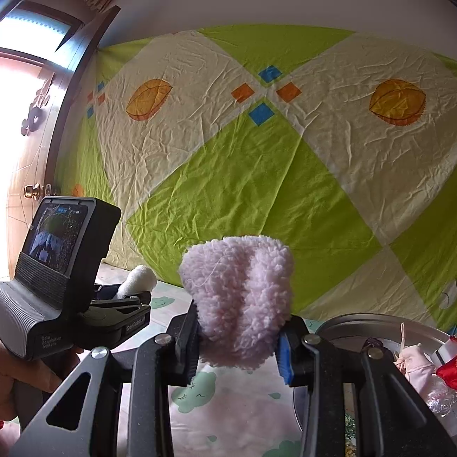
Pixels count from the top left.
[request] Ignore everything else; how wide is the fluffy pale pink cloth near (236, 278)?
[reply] It's about 5 centimeters across.
